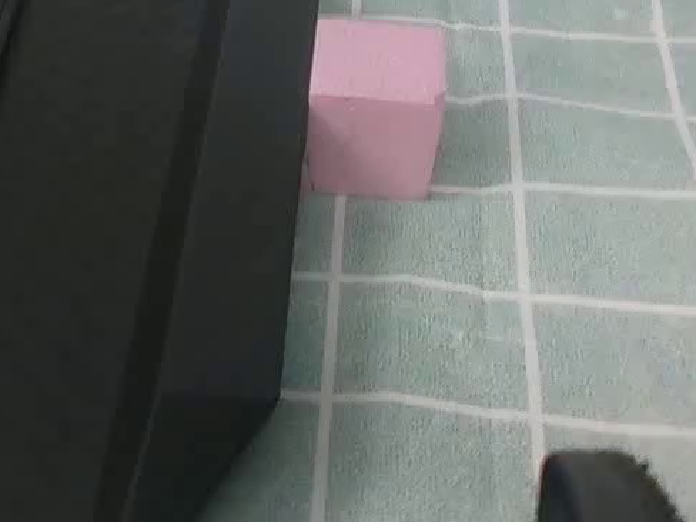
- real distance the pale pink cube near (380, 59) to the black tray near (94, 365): 0.112 metres
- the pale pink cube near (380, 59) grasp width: 0.034 metres
